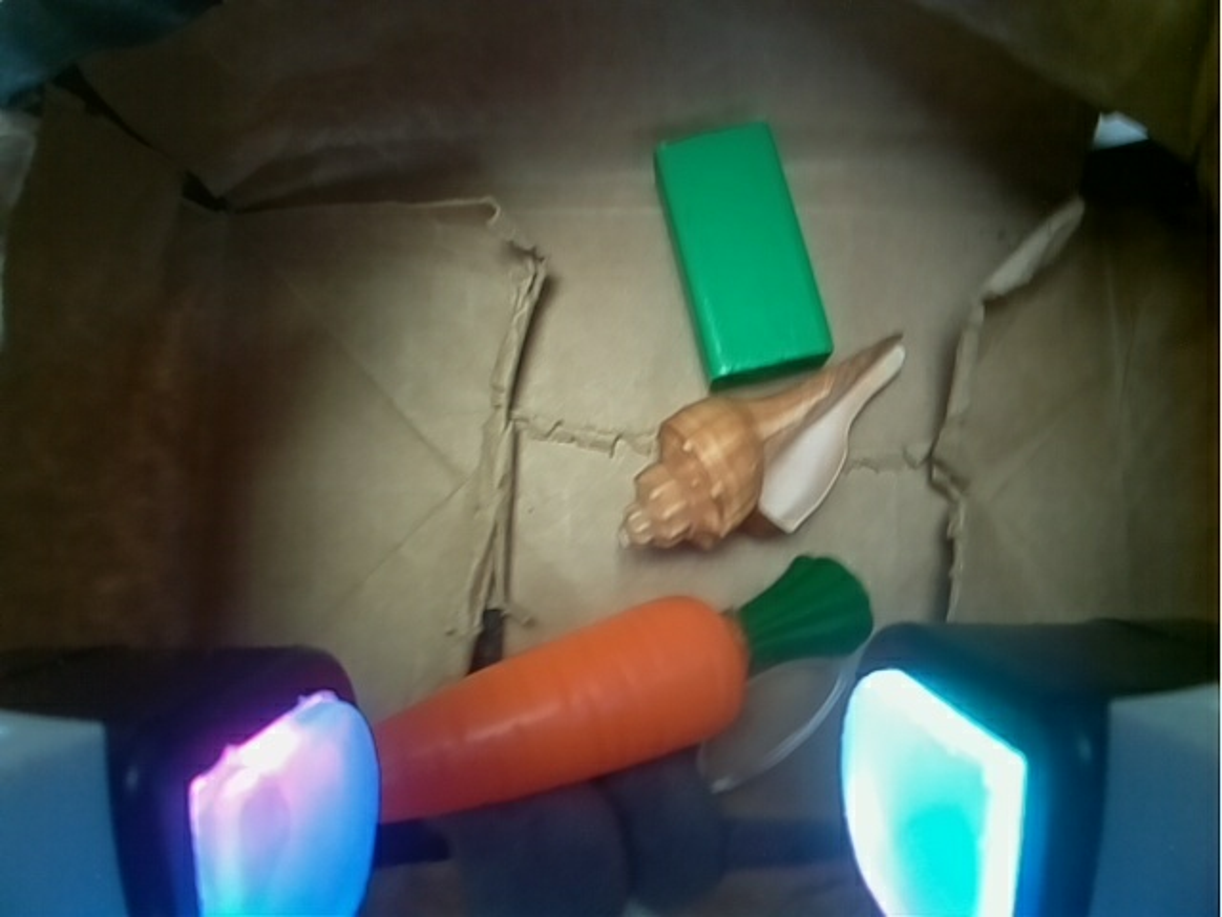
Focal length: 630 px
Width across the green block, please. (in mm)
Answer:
30 mm
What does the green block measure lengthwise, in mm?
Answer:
62 mm
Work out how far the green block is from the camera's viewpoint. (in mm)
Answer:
150 mm
